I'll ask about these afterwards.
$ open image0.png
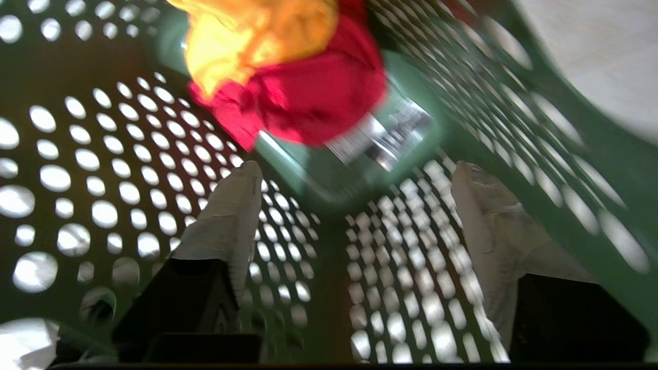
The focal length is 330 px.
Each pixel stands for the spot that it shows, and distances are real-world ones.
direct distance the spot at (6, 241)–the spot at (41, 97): 4.3 in
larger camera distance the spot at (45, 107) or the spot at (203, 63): The spot at (203, 63)
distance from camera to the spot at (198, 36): 11.2 in
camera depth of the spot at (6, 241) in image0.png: 7.3 in
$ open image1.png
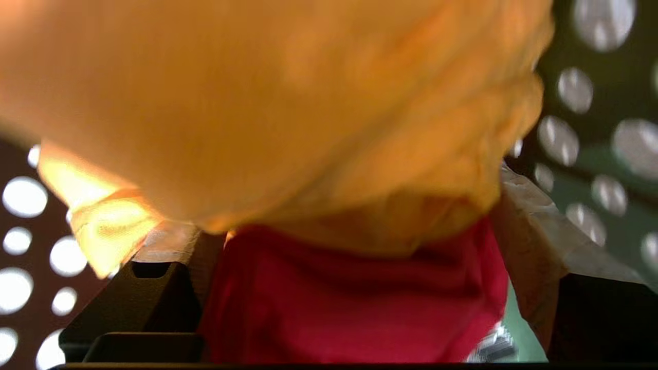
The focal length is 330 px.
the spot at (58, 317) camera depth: 6.8 in
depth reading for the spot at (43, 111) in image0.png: 9.3 in
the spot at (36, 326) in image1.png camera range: 6.7 in
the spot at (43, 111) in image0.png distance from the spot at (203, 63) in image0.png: 4.9 in
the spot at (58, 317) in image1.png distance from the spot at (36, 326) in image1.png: 0.4 in
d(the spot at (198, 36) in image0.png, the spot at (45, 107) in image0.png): 5.0 in
